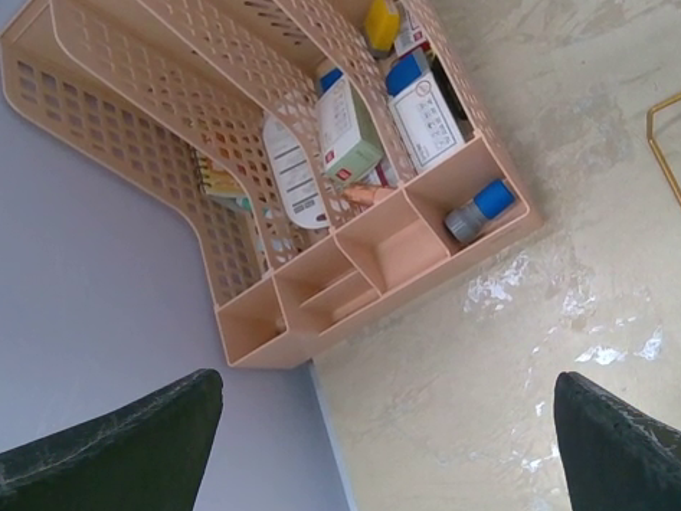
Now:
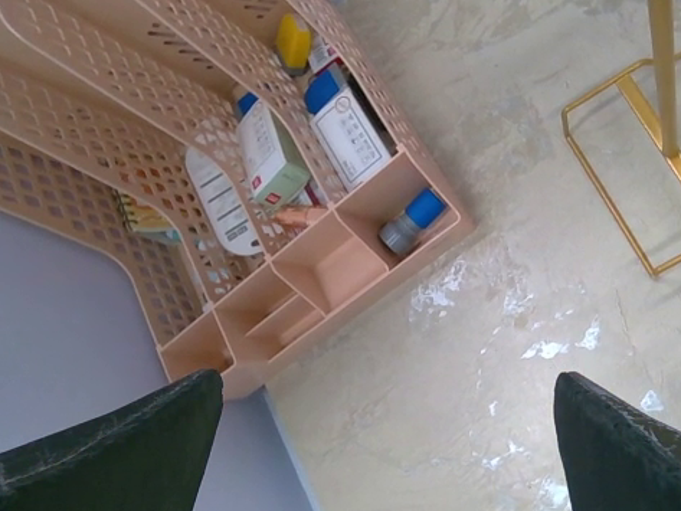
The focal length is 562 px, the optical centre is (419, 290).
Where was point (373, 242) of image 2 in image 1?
[438, 227]
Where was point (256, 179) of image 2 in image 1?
[330, 153]
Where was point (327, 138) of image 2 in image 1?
[404, 121]
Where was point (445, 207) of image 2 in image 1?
[515, 200]
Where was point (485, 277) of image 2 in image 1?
[547, 274]
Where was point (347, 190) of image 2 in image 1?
[418, 172]
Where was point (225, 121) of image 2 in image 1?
[306, 96]
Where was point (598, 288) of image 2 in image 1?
[665, 298]
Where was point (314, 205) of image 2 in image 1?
[383, 185]
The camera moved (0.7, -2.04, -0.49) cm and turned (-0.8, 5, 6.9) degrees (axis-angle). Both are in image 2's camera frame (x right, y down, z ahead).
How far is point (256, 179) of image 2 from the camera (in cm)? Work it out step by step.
Match in image 1: (330, 153)
Lens distortion: small
With the camera's turn undone = (330, 153) rotated by (0.8, -5, -6.9) degrees = (262, 157)
Shift in y = 157 - 179 = -22 px
Pixels from centre = 157 - 290 = -133 px
Depth = (focal length * move down - pixels from centre * move ahead) / shift = (562 * (-2.04) - (-133) * (-0.49)) / (-22) = (-1146.48 - 65.17) / (-22) = -1211.65 / (-22) = 55.1 cm
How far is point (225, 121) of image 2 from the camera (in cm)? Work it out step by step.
Match in image 1: (306, 96)
Lens distortion: small
With the camera's turn undone = (306, 96) rotated by (0.8, -5, -6.9) degrees = (229, 101)
Shift in y = 101 - 121 = -20 px
Pixels from centre = 101 - 290 = -189 px
Depth = (focal length * move down - pixels from centre * move ahead) / shift = (562 * (-2.04) - (-189) * (-0.49)) / (-20) = (-1146.48 - 92.61) / (-20) = -1239.09 / (-20) = 62.0 cm
